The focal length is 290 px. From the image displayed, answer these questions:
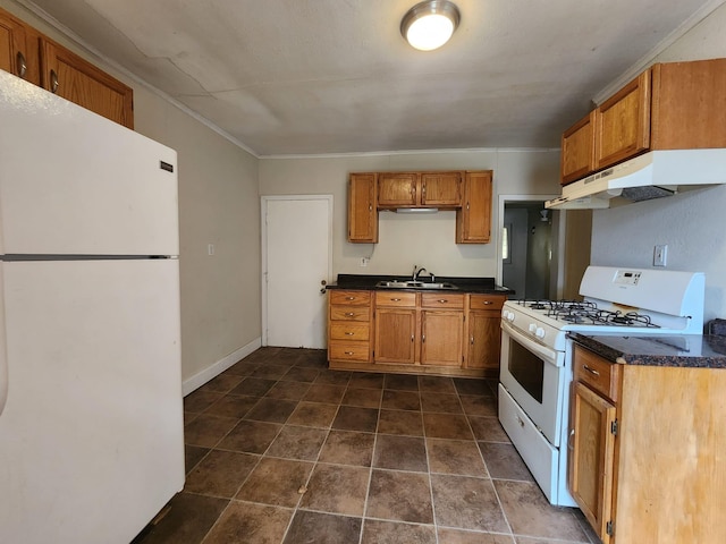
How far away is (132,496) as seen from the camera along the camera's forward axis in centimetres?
112

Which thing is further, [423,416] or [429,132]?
[429,132]

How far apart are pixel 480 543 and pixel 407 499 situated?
36cm

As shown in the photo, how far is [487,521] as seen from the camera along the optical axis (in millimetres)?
1368

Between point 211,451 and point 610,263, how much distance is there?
2.96 m

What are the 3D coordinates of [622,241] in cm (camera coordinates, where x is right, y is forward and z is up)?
(174, 193, 20)

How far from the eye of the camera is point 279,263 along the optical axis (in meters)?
3.74

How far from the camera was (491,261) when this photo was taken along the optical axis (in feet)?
11.1

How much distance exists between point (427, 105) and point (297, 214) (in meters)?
1.99

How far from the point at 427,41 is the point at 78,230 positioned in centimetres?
177

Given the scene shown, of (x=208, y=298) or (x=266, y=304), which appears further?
(x=266, y=304)

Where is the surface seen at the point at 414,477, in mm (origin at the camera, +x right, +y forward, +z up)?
(293, 1632, -1168)

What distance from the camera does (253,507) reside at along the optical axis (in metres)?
1.43

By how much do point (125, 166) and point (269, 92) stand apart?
1.52 meters

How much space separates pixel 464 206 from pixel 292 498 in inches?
116

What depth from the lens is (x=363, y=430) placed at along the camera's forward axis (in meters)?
2.07

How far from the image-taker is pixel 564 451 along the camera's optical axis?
1.41m

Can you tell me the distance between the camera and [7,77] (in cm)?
74

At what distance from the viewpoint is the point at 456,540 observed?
50.3 inches

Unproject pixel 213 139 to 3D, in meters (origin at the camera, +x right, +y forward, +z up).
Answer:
(-1.46, 2.81, 1.29)

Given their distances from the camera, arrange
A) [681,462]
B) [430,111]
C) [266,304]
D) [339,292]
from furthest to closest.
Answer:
[266,304] > [339,292] > [430,111] > [681,462]

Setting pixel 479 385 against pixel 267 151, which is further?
pixel 267 151

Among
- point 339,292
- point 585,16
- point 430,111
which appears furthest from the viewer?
point 339,292
